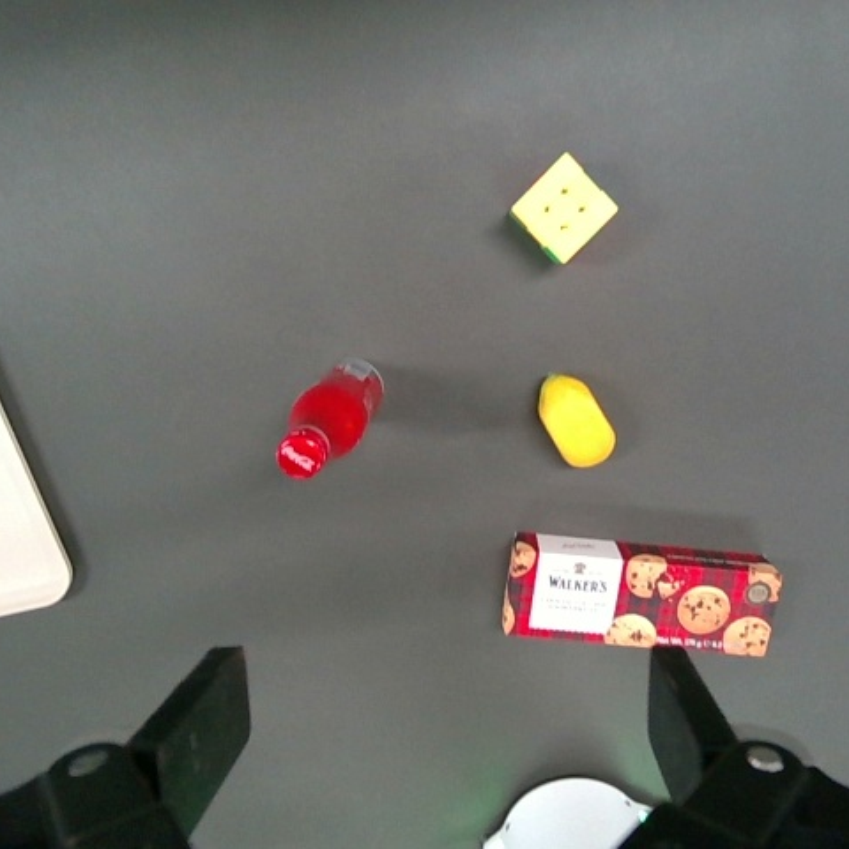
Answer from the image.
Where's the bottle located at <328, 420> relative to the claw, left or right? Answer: Left.
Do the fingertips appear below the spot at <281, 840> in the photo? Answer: No.
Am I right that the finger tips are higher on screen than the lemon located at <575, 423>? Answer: No.
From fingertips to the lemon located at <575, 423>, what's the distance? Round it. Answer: ~41 cm.
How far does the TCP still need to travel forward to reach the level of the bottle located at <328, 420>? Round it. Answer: ~30 cm.
